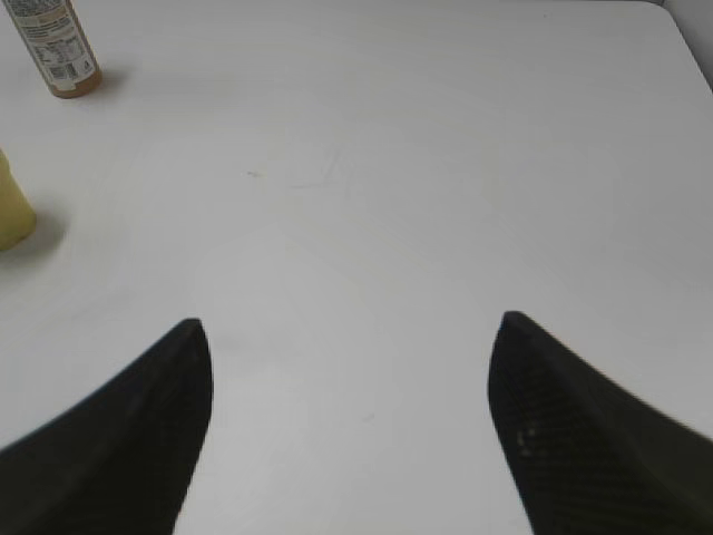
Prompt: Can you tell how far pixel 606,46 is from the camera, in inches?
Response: 21.4 inches

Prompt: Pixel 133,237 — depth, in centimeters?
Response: 41.5 centimeters

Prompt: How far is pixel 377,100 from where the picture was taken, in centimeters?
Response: 50.3 centimeters

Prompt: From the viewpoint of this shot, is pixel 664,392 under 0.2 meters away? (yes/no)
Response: No

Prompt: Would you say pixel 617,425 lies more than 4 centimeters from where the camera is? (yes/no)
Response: Yes

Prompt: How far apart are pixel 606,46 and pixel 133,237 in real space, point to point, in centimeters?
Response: 47.4 centimeters

